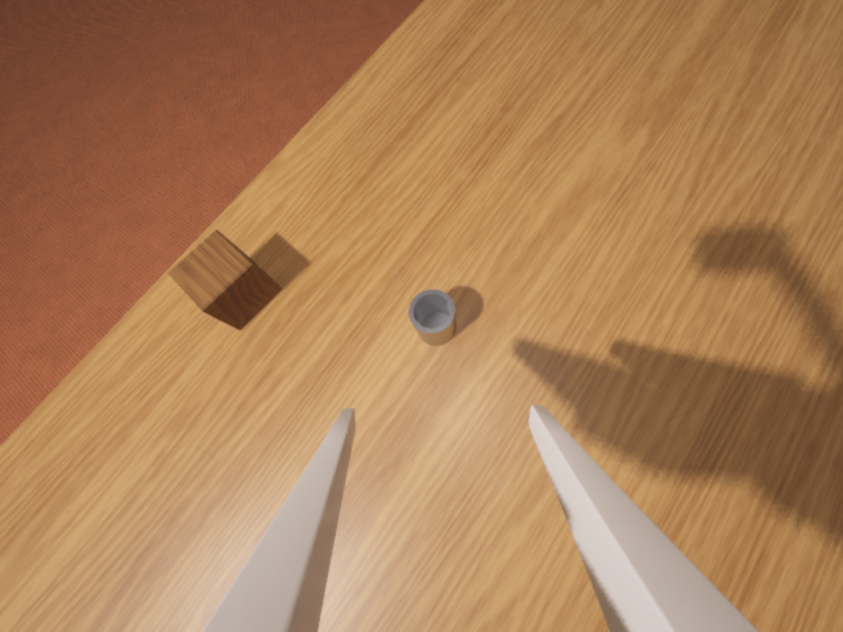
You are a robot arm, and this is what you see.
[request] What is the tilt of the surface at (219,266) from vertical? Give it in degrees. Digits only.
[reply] 90
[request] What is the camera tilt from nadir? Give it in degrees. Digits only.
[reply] 21
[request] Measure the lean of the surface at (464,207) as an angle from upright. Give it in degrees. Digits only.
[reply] 90
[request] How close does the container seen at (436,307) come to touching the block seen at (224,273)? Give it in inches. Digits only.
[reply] 5
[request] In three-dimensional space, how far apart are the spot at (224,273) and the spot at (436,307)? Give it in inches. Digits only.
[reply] 6
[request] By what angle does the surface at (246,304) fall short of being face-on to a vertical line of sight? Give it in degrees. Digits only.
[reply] 90
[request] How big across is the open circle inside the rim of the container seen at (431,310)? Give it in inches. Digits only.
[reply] 1
